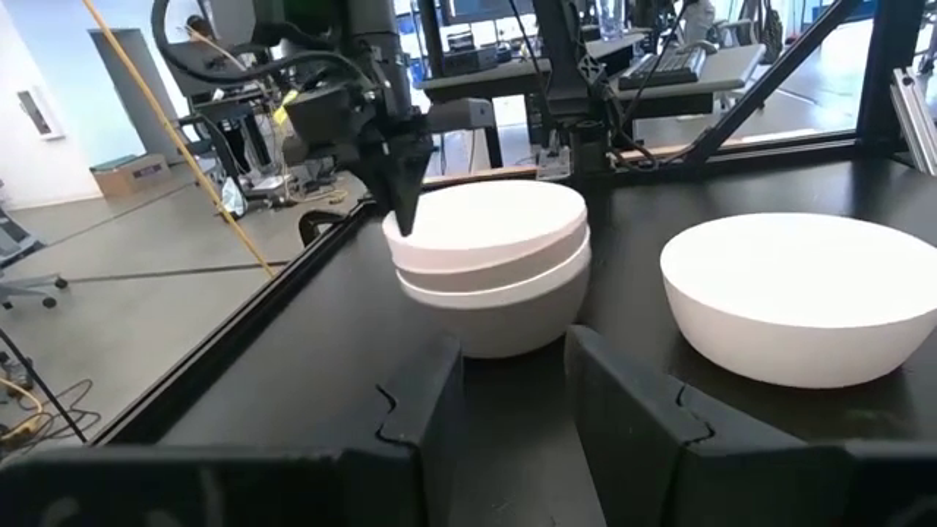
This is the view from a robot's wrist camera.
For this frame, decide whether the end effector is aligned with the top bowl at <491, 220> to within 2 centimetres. no
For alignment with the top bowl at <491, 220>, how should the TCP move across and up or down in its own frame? 0.5 centimetres to the right, 4.6 centimetres down
